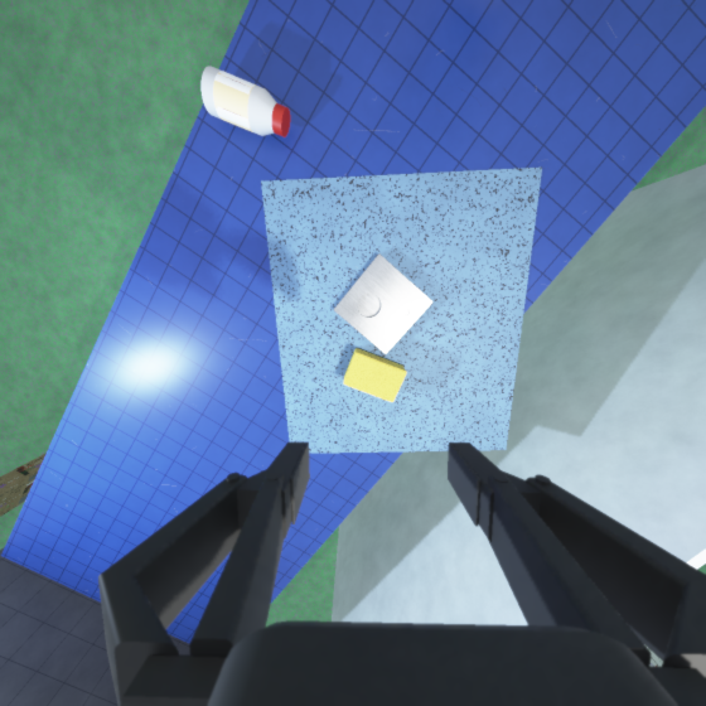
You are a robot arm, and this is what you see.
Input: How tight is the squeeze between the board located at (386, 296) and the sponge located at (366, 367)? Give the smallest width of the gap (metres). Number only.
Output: 0.008
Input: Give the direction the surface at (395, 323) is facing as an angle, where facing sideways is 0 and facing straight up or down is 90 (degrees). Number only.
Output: 90
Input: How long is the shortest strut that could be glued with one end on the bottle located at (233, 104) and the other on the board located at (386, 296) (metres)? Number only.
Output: 0.196
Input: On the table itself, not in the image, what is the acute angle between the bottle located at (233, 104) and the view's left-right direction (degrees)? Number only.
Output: 20
